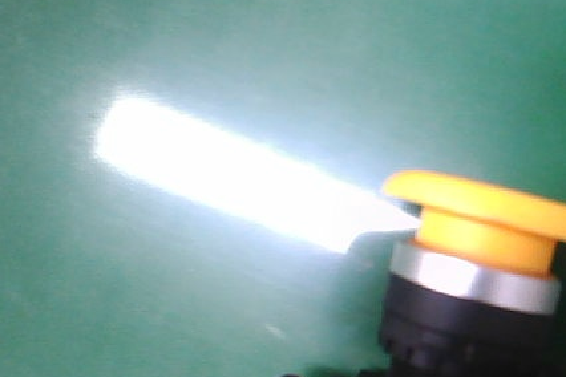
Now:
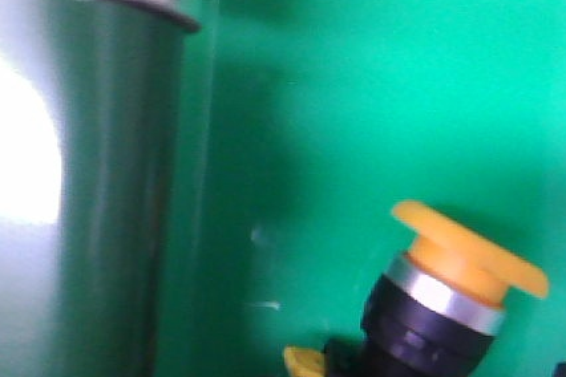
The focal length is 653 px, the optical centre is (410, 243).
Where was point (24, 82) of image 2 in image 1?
out of view
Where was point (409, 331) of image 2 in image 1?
moved
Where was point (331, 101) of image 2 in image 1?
out of view
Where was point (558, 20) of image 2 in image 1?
out of view
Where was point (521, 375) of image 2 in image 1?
out of view
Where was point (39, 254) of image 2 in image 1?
out of view
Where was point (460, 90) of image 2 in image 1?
out of view
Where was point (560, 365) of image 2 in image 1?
on the gripper
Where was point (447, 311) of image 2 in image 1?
moved
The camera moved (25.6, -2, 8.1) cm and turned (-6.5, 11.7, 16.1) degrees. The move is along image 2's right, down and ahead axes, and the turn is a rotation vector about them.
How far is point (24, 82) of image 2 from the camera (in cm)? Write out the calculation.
Match in image 1: out of view, so can't triangulate
Estimated depth ≈ 8.7 cm
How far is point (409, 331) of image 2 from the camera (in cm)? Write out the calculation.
Match in image 1: it moved, so can't triangulate
Estimated depth ≈ 13.5 cm
